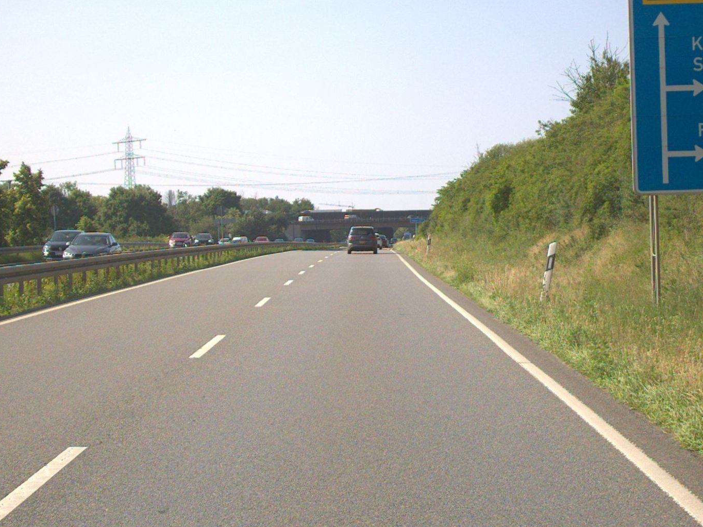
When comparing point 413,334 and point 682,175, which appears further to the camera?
point 682,175

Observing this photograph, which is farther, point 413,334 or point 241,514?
point 413,334

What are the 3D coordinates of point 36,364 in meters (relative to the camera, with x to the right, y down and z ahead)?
(-3.34, 1.07, 18.79)

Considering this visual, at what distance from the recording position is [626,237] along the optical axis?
4495 centimetres

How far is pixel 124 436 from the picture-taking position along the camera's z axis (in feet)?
41.3

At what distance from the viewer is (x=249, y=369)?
708 inches

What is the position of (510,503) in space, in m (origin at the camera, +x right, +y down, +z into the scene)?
(0.86, 1.29, 9.53)

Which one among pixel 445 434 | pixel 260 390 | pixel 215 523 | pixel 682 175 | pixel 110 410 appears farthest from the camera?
pixel 682 175

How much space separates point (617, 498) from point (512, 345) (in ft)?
38.3

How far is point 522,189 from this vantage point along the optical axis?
76.7 metres

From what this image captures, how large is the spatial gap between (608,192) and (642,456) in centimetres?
3616

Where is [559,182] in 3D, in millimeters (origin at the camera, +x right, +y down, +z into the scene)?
(7401, -2865, 62754)

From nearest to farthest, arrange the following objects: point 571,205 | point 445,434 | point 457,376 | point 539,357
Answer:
point 445,434
point 457,376
point 539,357
point 571,205

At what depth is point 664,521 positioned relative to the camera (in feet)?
29.5

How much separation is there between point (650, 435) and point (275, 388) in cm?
445

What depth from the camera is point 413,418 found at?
535 inches

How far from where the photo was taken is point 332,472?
35.1 ft

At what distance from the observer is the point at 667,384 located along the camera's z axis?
14057 millimetres

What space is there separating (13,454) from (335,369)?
6.91 m

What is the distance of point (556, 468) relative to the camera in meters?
10.8

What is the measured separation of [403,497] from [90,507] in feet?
5.62

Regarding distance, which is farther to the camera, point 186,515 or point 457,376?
point 457,376

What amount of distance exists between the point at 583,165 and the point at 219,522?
4923 centimetres
